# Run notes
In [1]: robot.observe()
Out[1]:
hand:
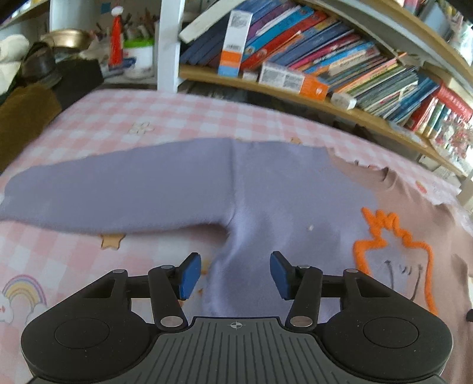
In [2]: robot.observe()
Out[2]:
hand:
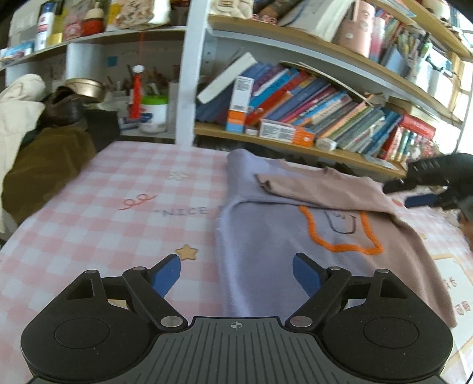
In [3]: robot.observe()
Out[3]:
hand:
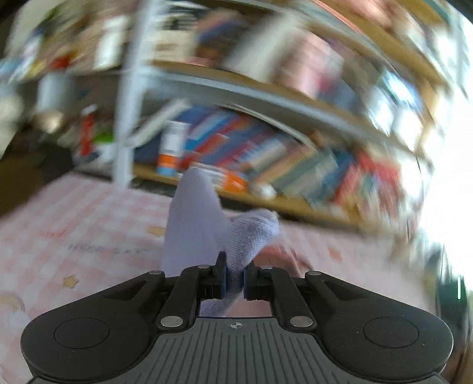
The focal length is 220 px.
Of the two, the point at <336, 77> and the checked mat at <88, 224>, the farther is the point at <336, 77>.
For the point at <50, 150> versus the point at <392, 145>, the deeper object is the point at <392, 145>.
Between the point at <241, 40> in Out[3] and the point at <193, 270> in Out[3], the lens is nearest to the point at <193, 270> in Out[3].
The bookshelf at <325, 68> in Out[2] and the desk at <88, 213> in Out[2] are 769 mm apart.
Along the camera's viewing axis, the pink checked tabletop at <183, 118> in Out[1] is 327 mm out.
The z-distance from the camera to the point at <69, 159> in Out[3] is 505 mm.
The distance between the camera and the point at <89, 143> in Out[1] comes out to 253 mm.
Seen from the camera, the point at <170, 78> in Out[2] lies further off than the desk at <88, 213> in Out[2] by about 374 mm.
